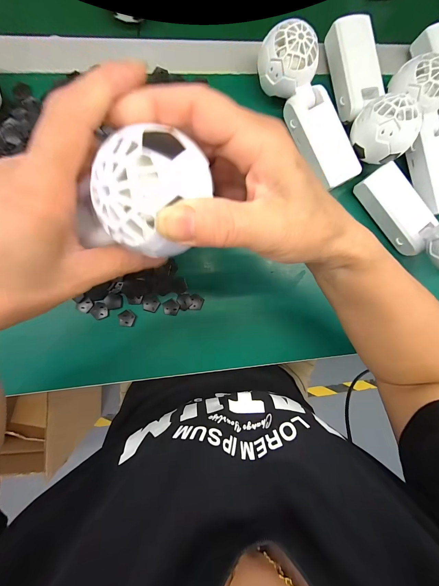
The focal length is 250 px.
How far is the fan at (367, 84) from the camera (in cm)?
27.7
